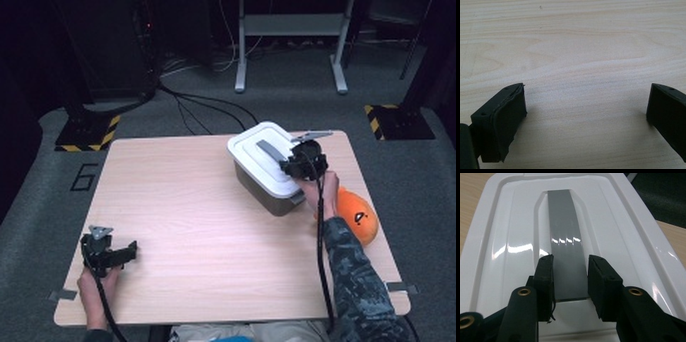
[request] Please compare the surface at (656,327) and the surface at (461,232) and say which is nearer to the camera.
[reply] The surface at (656,327)
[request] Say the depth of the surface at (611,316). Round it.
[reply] 3 inches
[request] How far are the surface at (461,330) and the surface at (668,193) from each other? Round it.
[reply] 71 inches
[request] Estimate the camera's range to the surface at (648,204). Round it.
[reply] 54 inches
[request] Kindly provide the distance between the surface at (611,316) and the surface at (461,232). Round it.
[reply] 14 inches
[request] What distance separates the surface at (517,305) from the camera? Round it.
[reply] 2 inches
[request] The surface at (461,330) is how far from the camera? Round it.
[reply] 2 inches
